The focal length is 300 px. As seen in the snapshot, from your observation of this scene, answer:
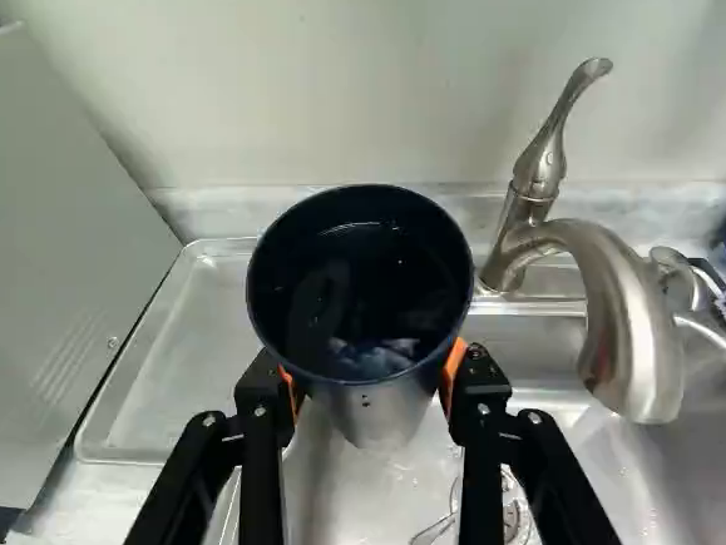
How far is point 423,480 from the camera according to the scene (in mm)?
428

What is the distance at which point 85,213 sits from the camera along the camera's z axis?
326 mm

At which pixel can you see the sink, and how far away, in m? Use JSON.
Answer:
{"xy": [633, 486], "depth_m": 0.389}

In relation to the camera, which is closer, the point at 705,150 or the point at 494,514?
the point at 494,514

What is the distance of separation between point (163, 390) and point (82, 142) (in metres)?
0.29

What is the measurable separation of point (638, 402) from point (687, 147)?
40.4 centimetres

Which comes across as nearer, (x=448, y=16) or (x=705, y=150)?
(x=448, y=16)

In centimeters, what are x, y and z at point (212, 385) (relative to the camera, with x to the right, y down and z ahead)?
(-17.6, 13.2, 34.8)

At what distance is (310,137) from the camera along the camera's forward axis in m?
0.40

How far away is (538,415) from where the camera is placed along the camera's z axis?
0.384ft

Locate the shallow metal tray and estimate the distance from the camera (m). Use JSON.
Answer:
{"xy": [163, 367], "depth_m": 0.372}

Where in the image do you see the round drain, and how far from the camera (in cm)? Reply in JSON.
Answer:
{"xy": [513, 513], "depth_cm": 40.0}

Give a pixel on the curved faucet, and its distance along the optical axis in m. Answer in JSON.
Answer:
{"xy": [622, 303], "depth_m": 0.161}

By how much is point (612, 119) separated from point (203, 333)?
57.3cm

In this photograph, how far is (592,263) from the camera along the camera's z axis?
0.18 meters

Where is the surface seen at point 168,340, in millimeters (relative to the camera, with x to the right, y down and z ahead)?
(-259, 90, 399)

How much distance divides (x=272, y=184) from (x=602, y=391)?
0.45 metres

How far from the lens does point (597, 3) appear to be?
268 millimetres

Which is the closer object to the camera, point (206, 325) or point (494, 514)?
point (494, 514)

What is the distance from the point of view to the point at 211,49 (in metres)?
0.33

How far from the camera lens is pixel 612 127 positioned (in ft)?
1.15

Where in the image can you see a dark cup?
(365,386)
